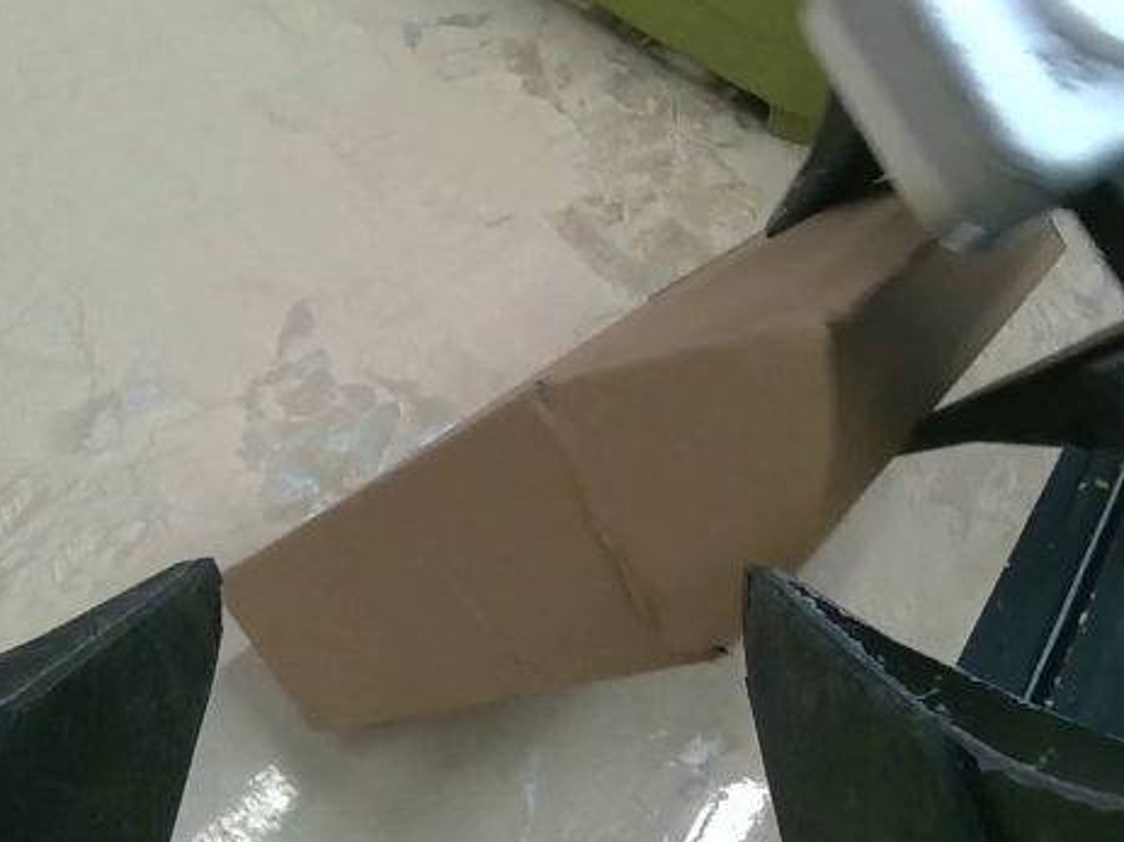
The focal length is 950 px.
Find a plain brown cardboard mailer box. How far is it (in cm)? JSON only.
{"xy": [571, 542], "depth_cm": 19.9}
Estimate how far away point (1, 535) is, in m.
0.36
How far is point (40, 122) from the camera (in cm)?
47.2
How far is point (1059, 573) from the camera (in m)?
0.47
